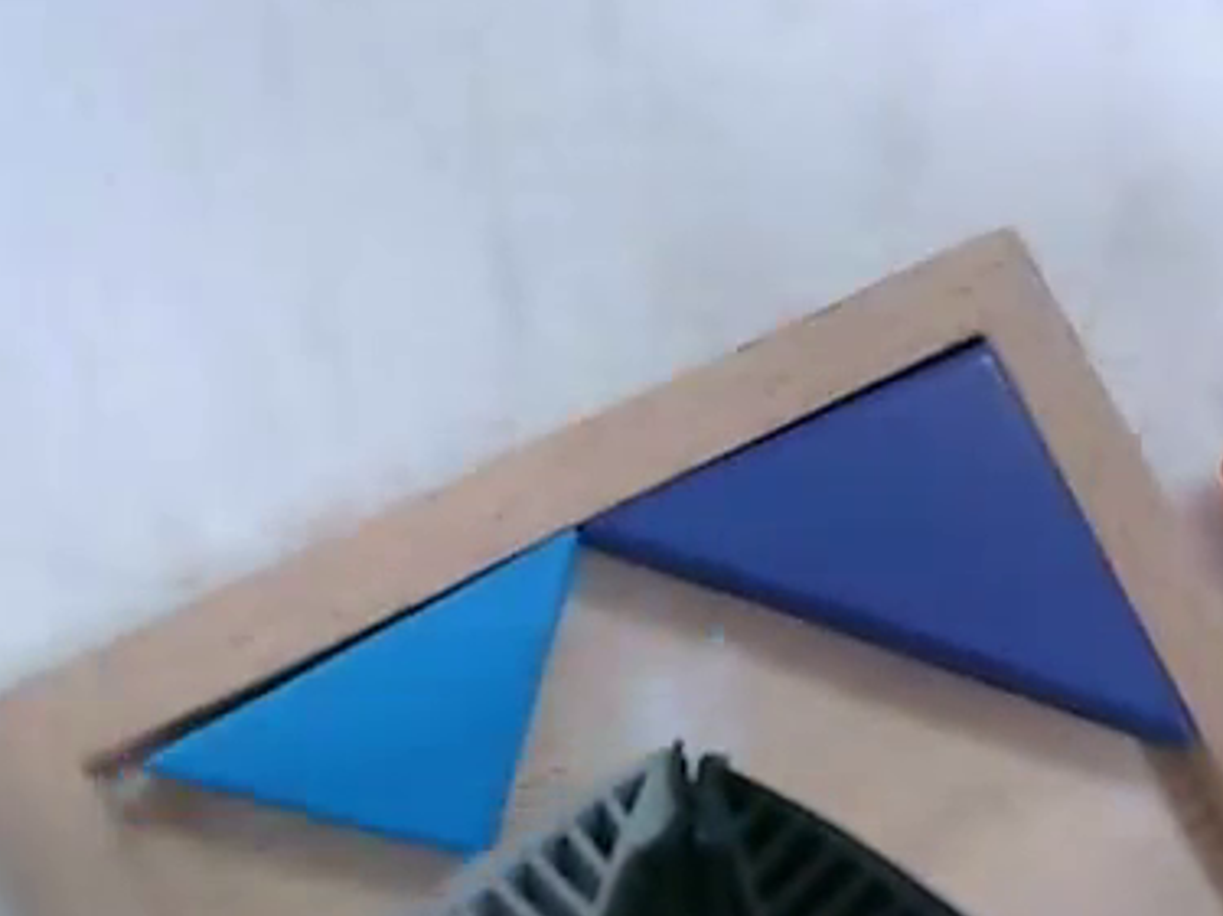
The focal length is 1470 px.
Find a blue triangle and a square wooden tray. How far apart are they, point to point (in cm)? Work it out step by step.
Blue triangle: pixel (911, 519), depth ≈ 14.9 cm
Square wooden tray: pixel (1192, 894), depth ≈ 15.1 cm
Gap in the image plane ≈ 4.8 cm
Depth gap = 15.1 − 14.9 = 0.2 cm
Distance = √(gap in the image plane² + depth gap²) = √(4.8² + 0.2²) = 4.8 cm
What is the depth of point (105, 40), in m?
0.162
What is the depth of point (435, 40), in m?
0.165
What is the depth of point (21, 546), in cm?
15.0
